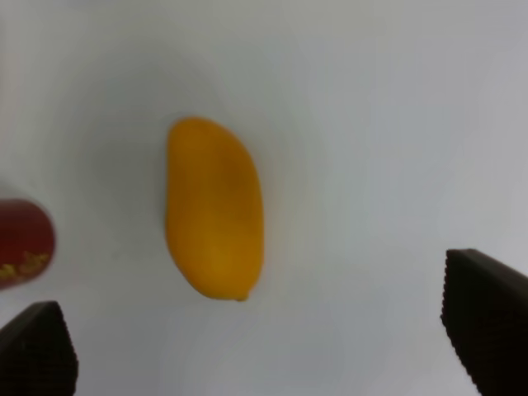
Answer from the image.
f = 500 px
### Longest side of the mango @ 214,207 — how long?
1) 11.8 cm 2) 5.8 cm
1) 11.8 cm

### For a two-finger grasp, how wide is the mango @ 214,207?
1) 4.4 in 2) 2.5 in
2) 2.5 in

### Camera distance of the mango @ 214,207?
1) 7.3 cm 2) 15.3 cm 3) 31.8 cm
3) 31.8 cm

